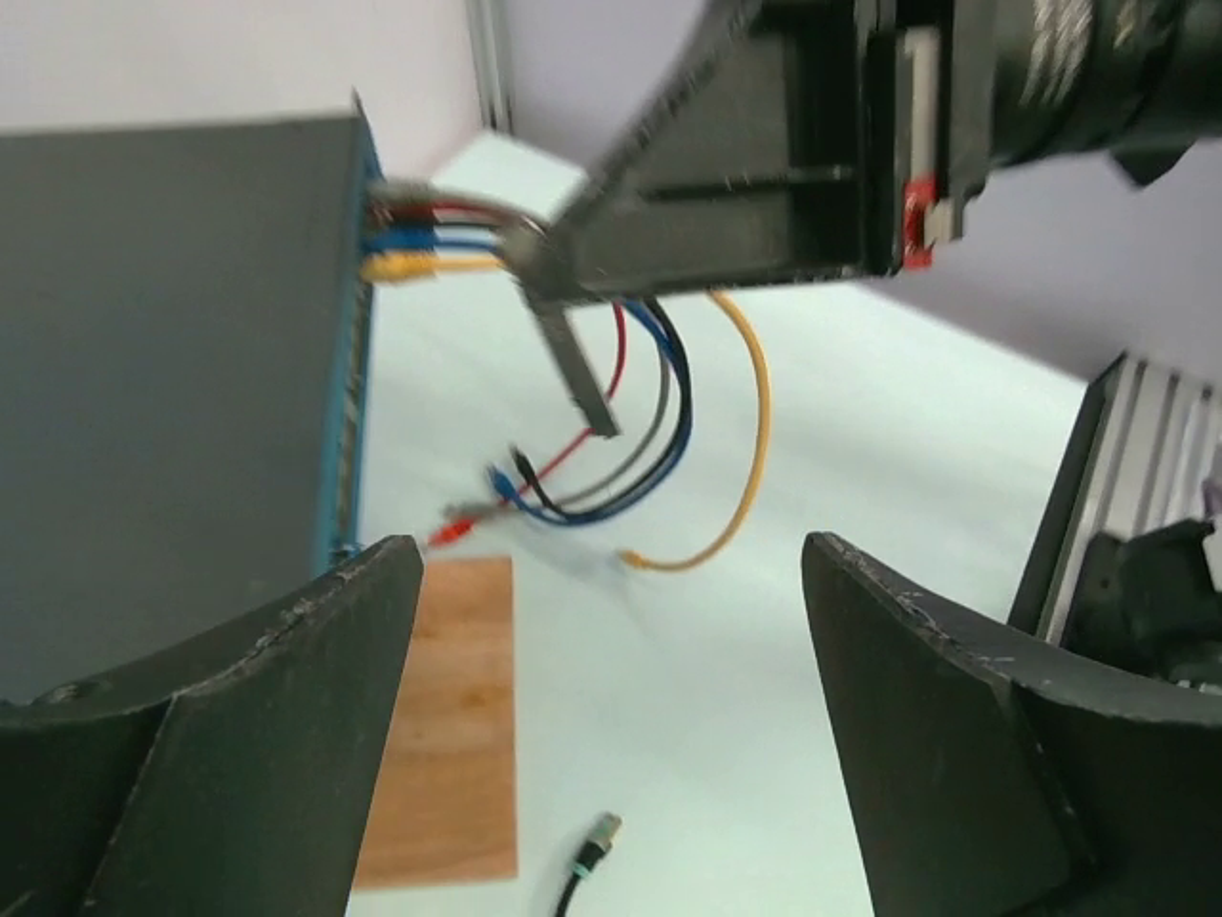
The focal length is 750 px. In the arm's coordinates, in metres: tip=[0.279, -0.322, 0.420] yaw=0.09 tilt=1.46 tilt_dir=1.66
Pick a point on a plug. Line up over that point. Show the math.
Plug: pixel (604, 830)
Where the gripper would land: (610, 825)
Gap right in the image ≈ -0.004 m
Gap up in the image ≈ -0.003 m
Image right, in the arm's axes = (cos(yaw), sin(yaw)) = (cos(0.09), sin(0.09)) = (0.996, 0.090)
Image up, in the arm's axes = (-sin(yaw), cos(yaw)) = (-0.090, 0.996)
Move = gap right × image right + gap up × image up = -0.004 × (0.996, 0.090) + (-0.003) × (-0.090, 0.996) = (-0.004, -0.003) m
New position = tip + move = (0.279, -0.322) + (-0.004, -0.003) = (0.275, -0.325) m
Length of the move = √((-0.004)² + (-0.003)²) = 0.005 m
Lined up to begin with (within 0.02 m)? 0.005 < 0.02, so yes
